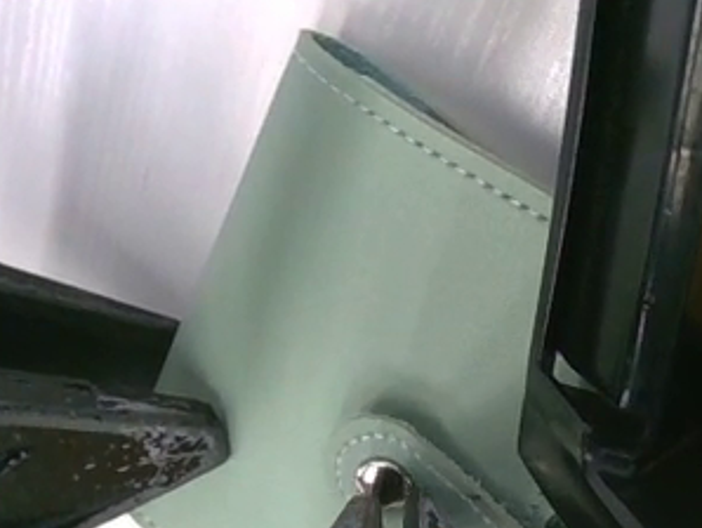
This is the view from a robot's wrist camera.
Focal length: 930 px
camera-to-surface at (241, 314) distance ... 17 cm.
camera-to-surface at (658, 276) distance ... 10 cm.
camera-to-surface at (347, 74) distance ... 15 cm.
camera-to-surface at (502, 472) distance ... 14 cm.
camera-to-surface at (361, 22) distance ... 16 cm.
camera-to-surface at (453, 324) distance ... 14 cm.
